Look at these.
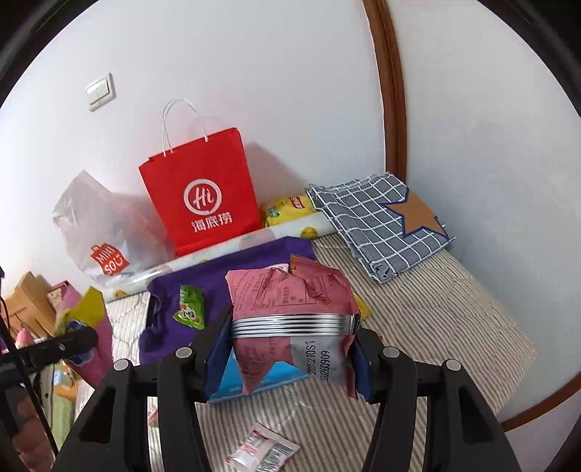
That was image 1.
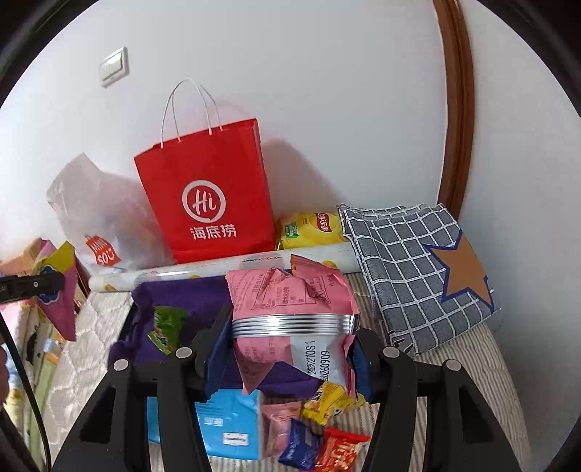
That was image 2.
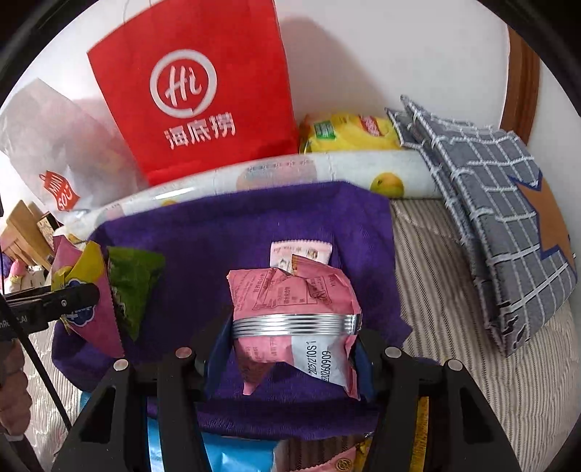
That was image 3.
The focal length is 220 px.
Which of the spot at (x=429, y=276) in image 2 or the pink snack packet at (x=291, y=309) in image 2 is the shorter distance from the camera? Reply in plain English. Out of the spot at (x=429, y=276) in image 2 and the pink snack packet at (x=291, y=309) in image 2, closest to the camera is the pink snack packet at (x=291, y=309) in image 2.
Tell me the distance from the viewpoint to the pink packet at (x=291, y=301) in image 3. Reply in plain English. From where the picture was taken, the pink packet at (x=291, y=301) in image 3 is about 0.096 metres away.
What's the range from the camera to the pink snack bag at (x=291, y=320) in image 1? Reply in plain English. The distance from the camera to the pink snack bag at (x=291, y=320) in image 1 is 0.089 metres.
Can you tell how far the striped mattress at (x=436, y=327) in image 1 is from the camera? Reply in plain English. By my estimate, the striped mattress at (x=436, y=327) in image 1 is 0.294 metres from the camera.
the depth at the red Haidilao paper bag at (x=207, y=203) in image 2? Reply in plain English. Along the camera's viewing axis, the red Haidilao paper bag at (x=207, y=203) in image 2 is 0.371 metres out.
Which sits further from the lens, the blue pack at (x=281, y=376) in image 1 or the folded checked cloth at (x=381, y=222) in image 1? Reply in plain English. Depth comparison of the folded checked cloth at (x=381, y=222) in image 1 and the blue pack at (x=281, y=376) in image 1: the farther is the folded checked cloth.
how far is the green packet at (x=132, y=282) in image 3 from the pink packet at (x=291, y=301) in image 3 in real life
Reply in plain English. Straight-line distance, the pink packet at (x=291, y=301) in image 3 to the green packet at (x=132, y=282) in image 3: 0.158 metres.
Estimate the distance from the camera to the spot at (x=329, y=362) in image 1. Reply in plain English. The distance between the lens and the spot at (x=329, y=362) in image 1 is 0.087 metres.
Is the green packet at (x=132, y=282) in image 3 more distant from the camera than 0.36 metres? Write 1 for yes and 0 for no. 0
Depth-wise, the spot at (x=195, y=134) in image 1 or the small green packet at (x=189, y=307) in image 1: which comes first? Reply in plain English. Comparing the spot at (x=195, y=134) in image 1 and the small green packet at (x=189, y=307) in image 1, the smaller distance from the camera belongs to the small green packet at (x=189, y=307) in image 1.
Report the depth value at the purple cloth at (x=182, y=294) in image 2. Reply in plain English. The purple cloth at (x=182, y=294) in image 2 has a depth from the camera of 0.393 metres.
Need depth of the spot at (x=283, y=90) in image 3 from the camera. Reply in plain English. The estimated depth of the spot at (x=283, y=90) in image 3 from the camera is 0.183 metres.
